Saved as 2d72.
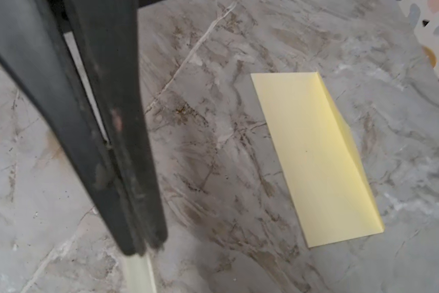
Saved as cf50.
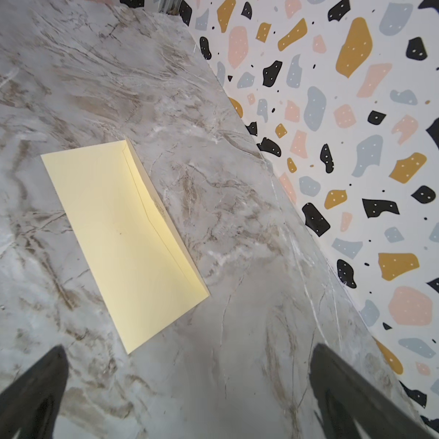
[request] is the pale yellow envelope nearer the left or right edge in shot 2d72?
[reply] Right
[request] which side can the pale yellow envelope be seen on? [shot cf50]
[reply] Left
